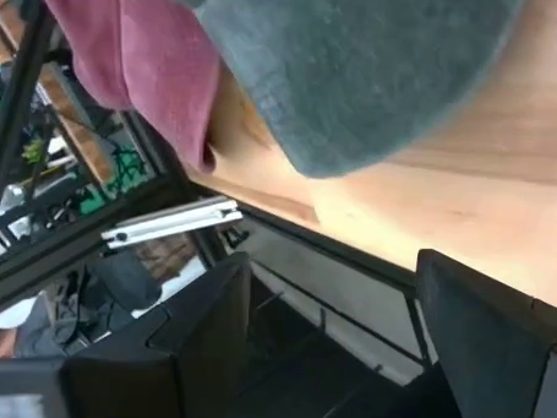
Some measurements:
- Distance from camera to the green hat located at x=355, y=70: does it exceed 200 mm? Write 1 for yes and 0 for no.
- 0
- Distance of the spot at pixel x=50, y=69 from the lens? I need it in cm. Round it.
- about 117 cm
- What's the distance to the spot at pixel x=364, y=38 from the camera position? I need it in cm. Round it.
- about 10 cm
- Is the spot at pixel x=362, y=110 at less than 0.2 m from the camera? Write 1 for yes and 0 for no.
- 1
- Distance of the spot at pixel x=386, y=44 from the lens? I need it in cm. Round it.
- about 10 cm
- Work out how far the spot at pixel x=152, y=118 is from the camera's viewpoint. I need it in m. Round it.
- about 0.26 m
